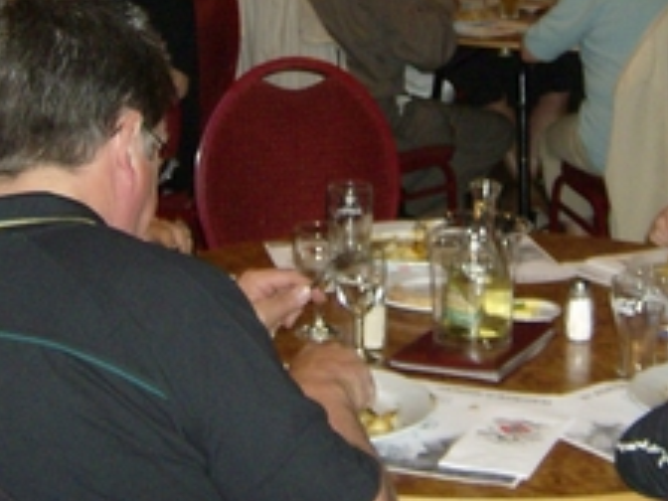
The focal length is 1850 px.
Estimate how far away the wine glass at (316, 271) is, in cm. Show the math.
Opposite edges: (313, 220), (313, 342)
True size ≈ 16.5 cm
Size in pixels = 342 - 220 = 122 px
Depth = focal length × true size / size in pixels = 1850 × 16.5 / 122 = 250.2 cm
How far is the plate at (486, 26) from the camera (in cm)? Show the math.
Opposite edges: (453, 26), (529, 26)
True size ≈ 19.9 cm
Size in pixels = 529 - 453 = 76 px
Depth = focal length × true size / size in pixels = 1850 × 19.9 / 76 = 484.4 cm
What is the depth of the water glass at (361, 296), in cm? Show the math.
Opposite edges: (371, 244), (371, 362)
True size ≈ 15.2 cm
Size in pixels = 362 - 244 = 118 px
Depth = focal length × true size / size in pixels = 1850 × 15.2 / 118 = 238.3 cm
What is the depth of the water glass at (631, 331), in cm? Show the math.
Opposite edges: (623, 269), (640, 372)
True size ≈ 13.4 cm
Size in pixels = √((640 - 623)² + (372 - 269)²) = 104 px
Depth = focal length × true size / size in pixels = 1850 × 13.4 / 104 = 238.4 cm
